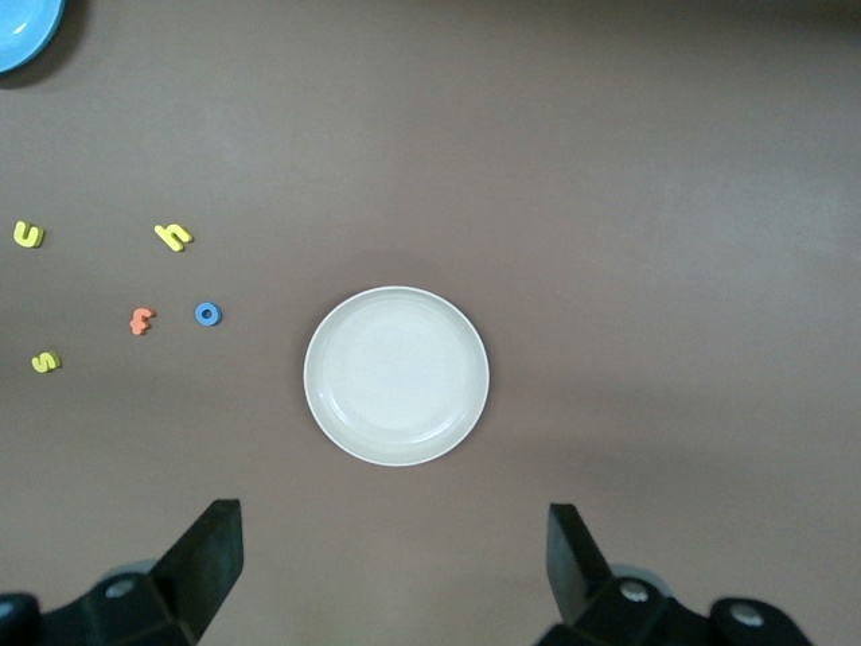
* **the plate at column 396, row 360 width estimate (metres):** 0.199
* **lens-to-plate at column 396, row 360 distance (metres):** 0.574
